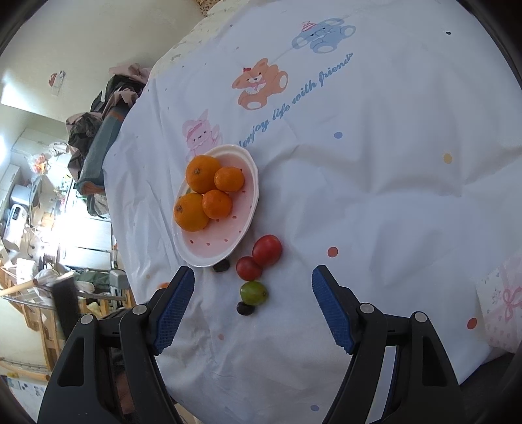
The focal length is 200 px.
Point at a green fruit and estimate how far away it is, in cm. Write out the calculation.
Location: (254, 293)
Opposite edges: (240, 293), (268, 293)
Apparent size = 268 - 240 = 28 px
Actual size ~ 3.3 cm
Depth = focal length * actual size / apparent size = 200 * 3.3 / 28 = 23.6 cm
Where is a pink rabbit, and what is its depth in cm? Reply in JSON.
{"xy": [202, 139], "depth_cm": 38.3}
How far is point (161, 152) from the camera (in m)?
0.463
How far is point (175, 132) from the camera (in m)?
0.447
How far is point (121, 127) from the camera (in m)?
0.633
